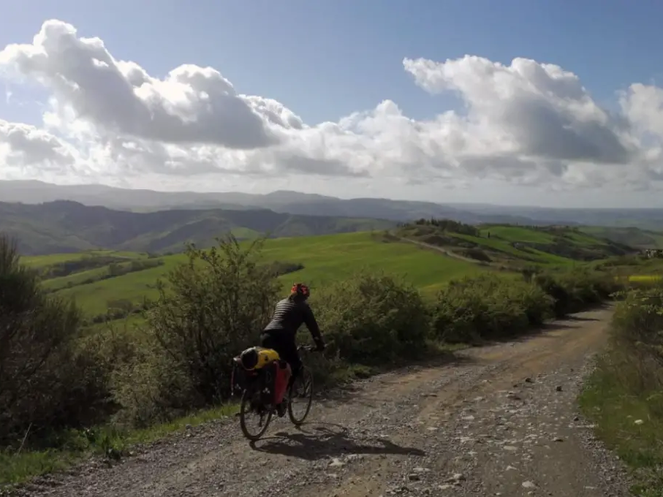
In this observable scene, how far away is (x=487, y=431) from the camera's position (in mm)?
8733

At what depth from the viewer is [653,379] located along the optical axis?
9779 mm

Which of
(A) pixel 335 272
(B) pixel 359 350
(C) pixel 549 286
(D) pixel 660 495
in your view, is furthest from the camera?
(A) pixel 335 272

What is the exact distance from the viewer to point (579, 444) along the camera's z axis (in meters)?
7.99

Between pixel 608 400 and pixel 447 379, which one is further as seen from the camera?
pixel 447 379

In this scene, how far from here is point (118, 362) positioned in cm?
1492

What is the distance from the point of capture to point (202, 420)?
31.1 feet

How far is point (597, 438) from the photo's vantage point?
823 cm

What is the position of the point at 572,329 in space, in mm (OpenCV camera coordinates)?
(11505, 3858, 27547)

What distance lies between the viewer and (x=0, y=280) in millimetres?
12113

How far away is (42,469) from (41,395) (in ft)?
17.4

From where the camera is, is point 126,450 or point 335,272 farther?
point 335,272

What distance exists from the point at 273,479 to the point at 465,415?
14.3ft

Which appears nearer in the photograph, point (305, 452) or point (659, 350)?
point (305, 452)

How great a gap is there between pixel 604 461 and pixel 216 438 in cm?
520

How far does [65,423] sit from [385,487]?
8554mm

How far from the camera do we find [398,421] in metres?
9.35

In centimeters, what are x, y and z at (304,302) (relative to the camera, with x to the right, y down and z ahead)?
(-43, 87, 930)

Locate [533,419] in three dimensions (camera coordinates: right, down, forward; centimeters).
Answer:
(332, 282, 952)

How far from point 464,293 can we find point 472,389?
12.5 m

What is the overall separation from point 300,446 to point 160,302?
5.40m

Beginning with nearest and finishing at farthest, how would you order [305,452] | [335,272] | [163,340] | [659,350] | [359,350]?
[305,452] < [659,350] < [163,340] < [359,350] < [335,272]

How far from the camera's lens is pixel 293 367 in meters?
9.26
